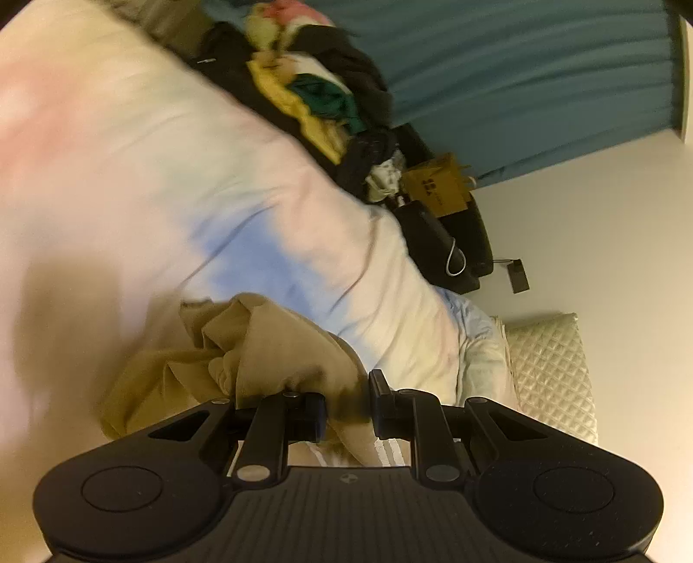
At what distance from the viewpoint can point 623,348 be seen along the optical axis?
102.3 cm

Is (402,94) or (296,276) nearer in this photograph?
(296,276)

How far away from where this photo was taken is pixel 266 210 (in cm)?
39.7

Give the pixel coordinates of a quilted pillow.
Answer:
[550, 373]

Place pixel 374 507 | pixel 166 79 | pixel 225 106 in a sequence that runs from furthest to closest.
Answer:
1. pixel 225 106
2. pixel 166 79
3. pixel 374 507

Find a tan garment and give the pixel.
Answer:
[260, 351]

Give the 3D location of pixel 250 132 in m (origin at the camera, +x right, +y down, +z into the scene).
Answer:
(-0.142, -0.235, 0.398)

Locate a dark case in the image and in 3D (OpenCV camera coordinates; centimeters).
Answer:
(438, 247), at (32.7, -19.2, 116.5)

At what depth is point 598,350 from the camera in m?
1.102

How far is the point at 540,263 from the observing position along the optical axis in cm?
141.2

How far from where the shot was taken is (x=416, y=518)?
0.047 m

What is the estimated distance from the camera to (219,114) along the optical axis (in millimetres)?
355

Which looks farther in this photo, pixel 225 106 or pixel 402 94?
pixel 402 94

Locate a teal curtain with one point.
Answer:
(519,78)

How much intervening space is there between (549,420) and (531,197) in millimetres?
1202

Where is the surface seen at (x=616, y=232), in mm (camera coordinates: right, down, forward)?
(1342, -334, 1189)

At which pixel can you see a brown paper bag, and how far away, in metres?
(438, 186), 1.476 metres

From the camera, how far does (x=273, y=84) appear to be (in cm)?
80.0

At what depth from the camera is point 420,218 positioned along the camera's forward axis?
1061mm

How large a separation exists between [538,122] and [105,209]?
6.063ft

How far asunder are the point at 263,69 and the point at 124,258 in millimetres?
869

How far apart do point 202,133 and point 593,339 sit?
1.549 m
